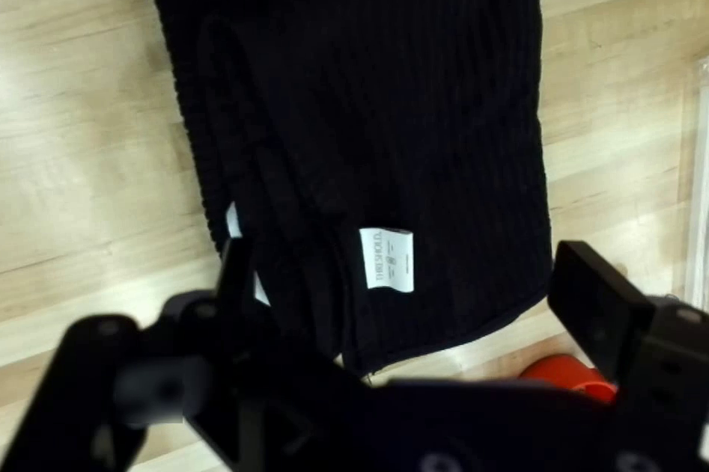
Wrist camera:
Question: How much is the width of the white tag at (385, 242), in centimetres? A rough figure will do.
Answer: Measured across, the white tag at (385, 242) comes to 3 cm.

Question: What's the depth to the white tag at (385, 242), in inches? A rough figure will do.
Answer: Along the camera's viewing axis, the white tag at (385, 242) is 11 in out.

